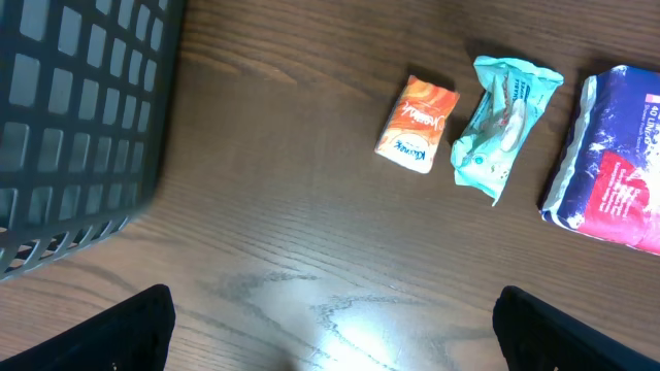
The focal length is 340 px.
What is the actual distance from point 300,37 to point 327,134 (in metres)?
0.099

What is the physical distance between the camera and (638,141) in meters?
0.244

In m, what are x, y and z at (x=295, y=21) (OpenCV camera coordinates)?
(-0.037, -0.163, 0.328)

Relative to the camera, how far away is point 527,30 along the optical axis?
30.8 centimetres

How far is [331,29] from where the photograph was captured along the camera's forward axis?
32.5 cm

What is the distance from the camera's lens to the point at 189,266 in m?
0.343

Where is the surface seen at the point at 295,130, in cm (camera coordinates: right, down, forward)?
(-3.7, -5.5, 33.0)

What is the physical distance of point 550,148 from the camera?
1.008 ft

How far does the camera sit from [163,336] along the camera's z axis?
91 millimetres

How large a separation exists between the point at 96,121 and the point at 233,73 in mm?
142

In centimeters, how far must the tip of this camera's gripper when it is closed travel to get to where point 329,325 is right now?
25.6

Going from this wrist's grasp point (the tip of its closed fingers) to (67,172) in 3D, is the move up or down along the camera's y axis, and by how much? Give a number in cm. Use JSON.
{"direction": "up", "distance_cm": 4.2}

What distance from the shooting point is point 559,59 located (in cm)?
30.5

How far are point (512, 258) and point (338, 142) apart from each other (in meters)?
0.196

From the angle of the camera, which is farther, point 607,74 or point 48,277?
point 48,277

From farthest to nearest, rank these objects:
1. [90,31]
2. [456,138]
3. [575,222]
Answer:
[456,138] → [575,222] → [90,31]

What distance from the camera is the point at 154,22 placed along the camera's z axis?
276 mm

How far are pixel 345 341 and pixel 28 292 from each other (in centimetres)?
34.9

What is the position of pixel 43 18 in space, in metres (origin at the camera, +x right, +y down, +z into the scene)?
(-0.152, -0.089, 0.175)

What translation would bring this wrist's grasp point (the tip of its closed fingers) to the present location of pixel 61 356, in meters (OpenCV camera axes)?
(-0.047, -0.004, -0.037)

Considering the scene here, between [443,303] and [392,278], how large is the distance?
0.177 ft

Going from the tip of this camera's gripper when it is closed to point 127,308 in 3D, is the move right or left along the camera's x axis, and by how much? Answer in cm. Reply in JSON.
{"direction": "left", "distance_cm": 4.6}

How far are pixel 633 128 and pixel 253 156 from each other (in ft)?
1.036

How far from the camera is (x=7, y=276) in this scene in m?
0.197

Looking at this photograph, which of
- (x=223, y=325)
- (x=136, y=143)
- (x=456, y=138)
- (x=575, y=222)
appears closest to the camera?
(x=575, y=222)

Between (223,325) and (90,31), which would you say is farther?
(223,325)

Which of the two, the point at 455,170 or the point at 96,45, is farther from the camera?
the point at 455,170
